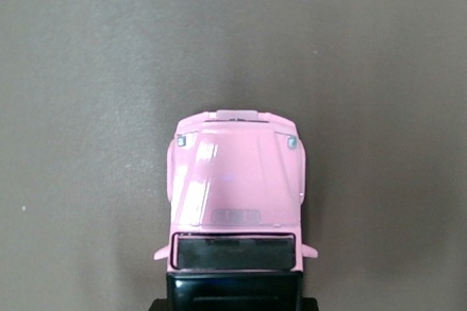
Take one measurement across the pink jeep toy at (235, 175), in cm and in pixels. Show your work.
Real size ≈ 5.3 cm
Endpoints: (235, 110), (235, 270)
Size in the image = 270 - 110 = 160 px
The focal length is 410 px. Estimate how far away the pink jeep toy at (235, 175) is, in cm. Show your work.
Depth = focal length · real size / size in the image = 410 · 5.3 / 160 = 13.6 cm
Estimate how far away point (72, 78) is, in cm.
16.1
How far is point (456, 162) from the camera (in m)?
0.173
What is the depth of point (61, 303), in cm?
17.1
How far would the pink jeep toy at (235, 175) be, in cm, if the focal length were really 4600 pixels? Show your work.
Depth = focal length · real size / size in the image = 4600 · 5.3 / 160 = 152.4 cm
